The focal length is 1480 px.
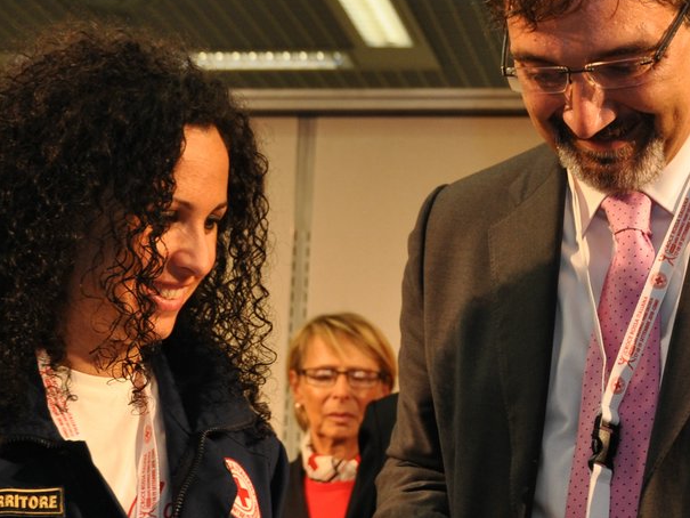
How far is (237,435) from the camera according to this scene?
184 cm

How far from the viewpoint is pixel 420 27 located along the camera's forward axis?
21.5ft

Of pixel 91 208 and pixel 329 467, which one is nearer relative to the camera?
pixel 91 208

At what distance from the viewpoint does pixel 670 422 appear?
70.2 inches

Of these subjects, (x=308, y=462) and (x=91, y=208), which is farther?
(x=308, y=462)

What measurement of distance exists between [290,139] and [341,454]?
1029 mm

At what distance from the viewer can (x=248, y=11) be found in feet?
21.4

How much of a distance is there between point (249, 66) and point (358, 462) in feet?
9.85

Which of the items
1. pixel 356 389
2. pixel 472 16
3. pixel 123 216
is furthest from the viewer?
pixel 472 16

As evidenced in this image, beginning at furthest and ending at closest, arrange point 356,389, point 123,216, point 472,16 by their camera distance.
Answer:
point 472,16 > point 356,389 > point 123,216

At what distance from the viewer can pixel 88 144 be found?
1.83 m

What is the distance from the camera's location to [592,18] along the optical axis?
1848mm

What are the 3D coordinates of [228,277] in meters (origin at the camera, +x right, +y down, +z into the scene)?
(-0.17, 0.03, 2.11)

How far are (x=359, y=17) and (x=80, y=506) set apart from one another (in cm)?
504

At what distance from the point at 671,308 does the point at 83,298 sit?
0.74 meters

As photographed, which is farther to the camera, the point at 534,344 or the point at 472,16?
the point at 472,16

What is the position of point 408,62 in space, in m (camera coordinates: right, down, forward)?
(0.30, -0.91, 6.89)

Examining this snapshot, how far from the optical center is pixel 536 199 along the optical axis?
2.08m

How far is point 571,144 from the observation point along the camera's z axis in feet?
6.33

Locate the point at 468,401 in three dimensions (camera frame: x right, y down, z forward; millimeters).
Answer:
(165, 190, 1971)

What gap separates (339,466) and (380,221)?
0.79 metres

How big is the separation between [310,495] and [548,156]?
8.26 feet

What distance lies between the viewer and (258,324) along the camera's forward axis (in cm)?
216
